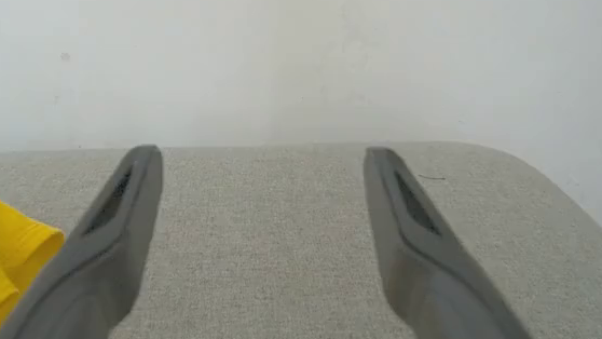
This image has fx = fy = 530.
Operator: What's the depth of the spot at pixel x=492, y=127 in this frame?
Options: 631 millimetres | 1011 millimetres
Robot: 631 millimetres
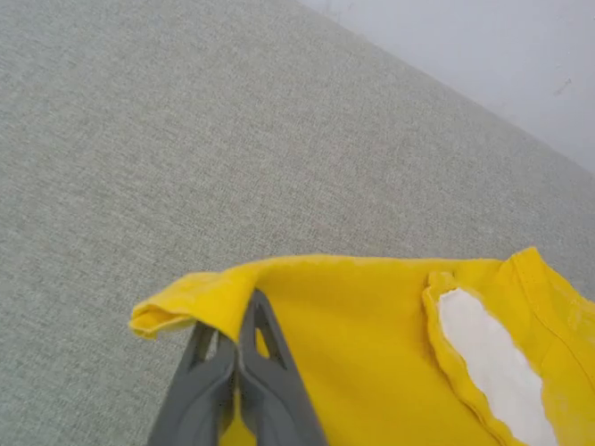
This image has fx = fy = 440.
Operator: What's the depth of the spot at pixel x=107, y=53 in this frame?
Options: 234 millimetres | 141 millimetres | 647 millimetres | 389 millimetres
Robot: 234 millimetres
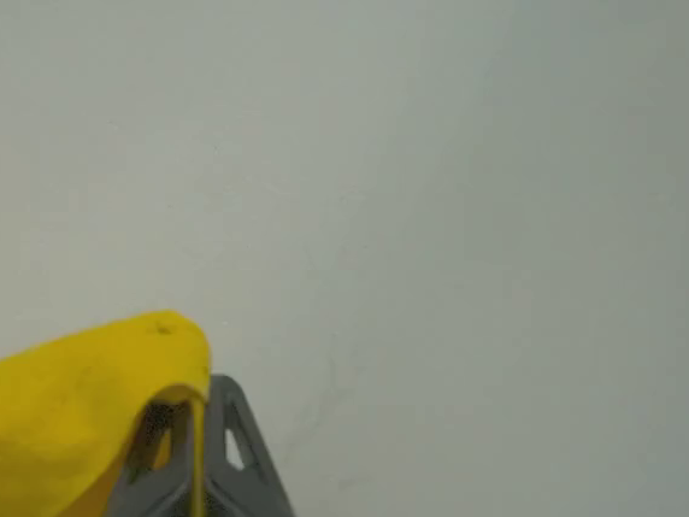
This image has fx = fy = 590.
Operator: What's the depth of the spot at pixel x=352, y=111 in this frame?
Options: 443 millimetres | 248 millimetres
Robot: 248 millimetres
